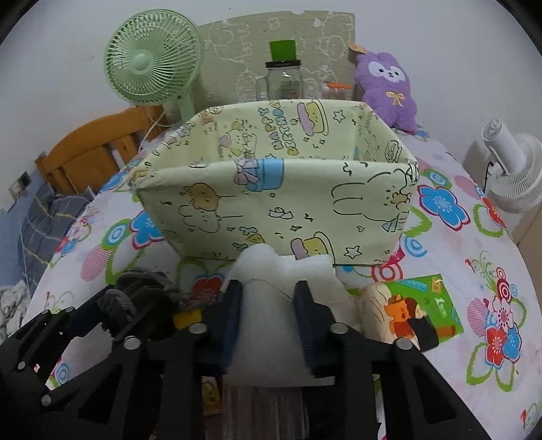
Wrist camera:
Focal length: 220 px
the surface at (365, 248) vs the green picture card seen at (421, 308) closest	The green picture card seen at (421, 308)
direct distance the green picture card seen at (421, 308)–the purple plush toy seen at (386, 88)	441 mm
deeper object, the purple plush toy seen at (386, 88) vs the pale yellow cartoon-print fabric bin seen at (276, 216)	The purple plush toy
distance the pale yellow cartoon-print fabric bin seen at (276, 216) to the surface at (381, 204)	67 mm
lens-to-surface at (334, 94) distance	423 mm
